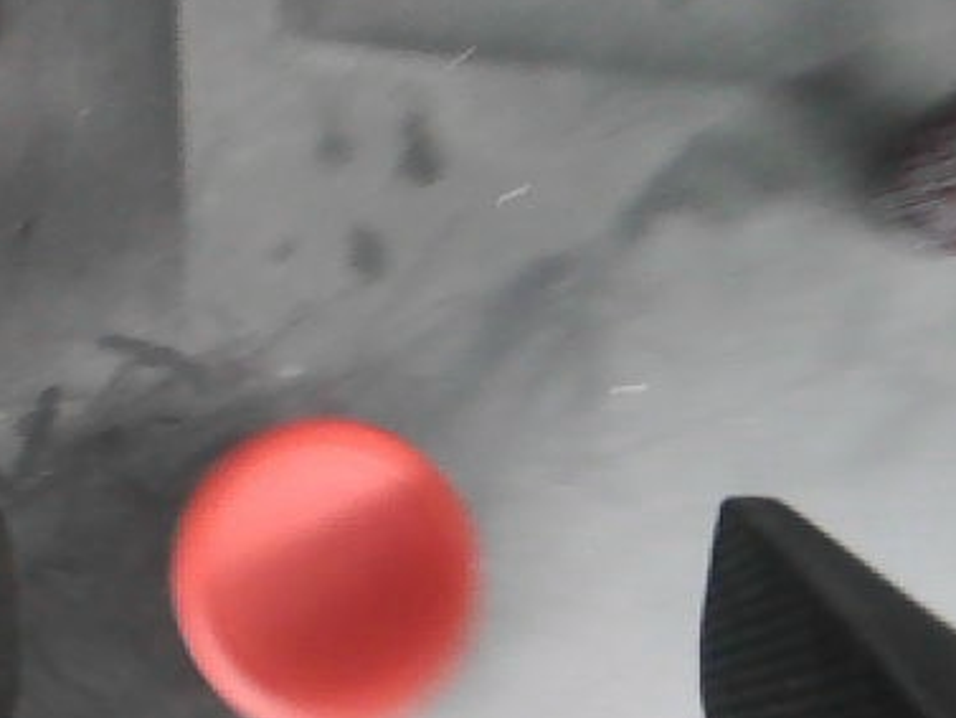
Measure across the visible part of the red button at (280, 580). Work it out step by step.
Physical size ≈ 3.9 cm
Opposite edges: (173, 580), (475, 580)
Size in pixels = 475 − 173 = 302 px
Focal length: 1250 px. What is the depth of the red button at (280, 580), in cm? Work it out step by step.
Distance from the camera = focal length × physical size / size in pixels = 1250 × 3.9 / 302 = 16.1 cm
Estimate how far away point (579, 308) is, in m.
0.250
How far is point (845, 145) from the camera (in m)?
0.264
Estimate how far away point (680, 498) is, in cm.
24.0
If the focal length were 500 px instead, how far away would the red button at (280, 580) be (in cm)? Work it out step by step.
Distance from the camera = focal length × physical size / size in pixels = 500 × 3.9 / 302 = 6.5 cm
